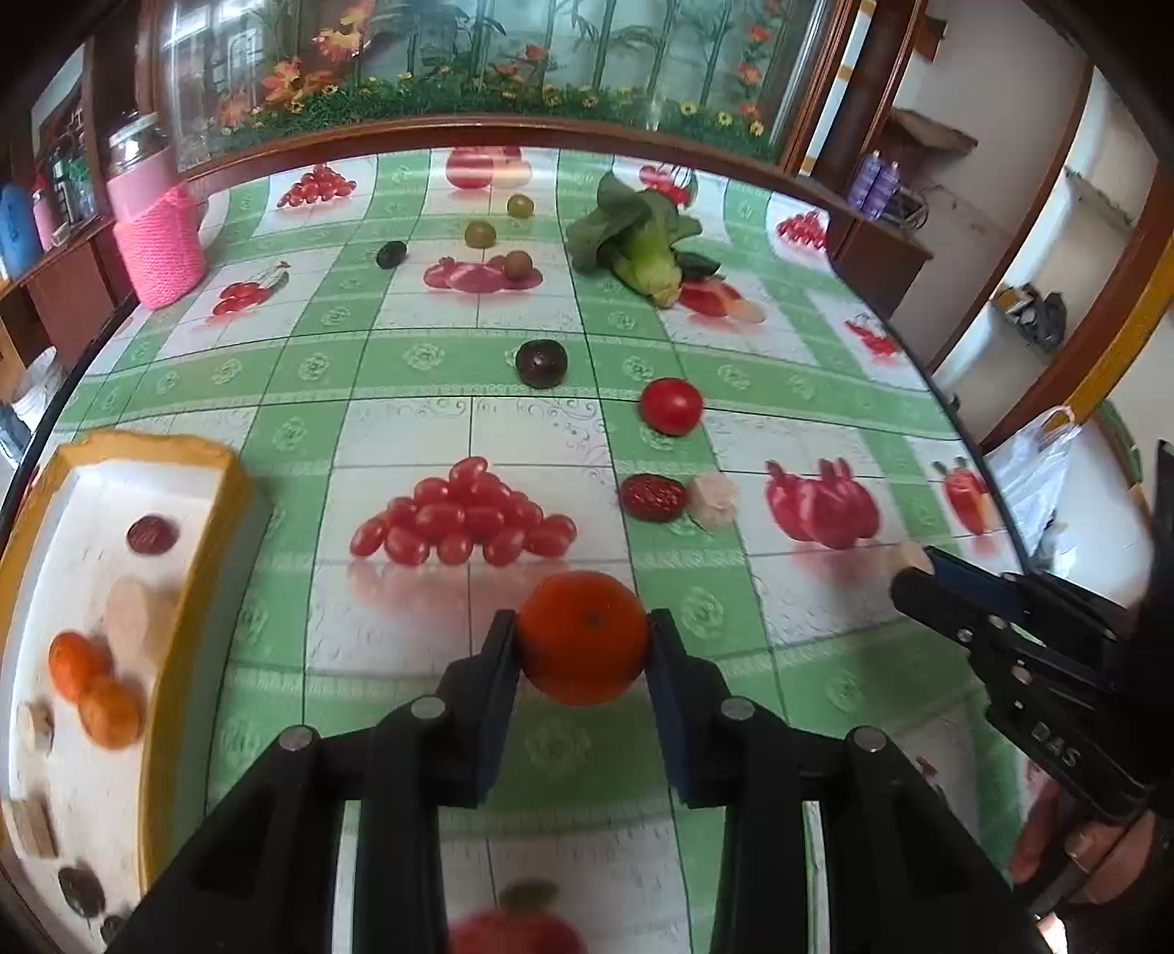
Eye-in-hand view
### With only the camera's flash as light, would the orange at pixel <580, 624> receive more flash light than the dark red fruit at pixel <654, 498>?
Yes.

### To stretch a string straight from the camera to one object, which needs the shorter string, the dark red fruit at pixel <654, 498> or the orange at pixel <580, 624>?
The orange.

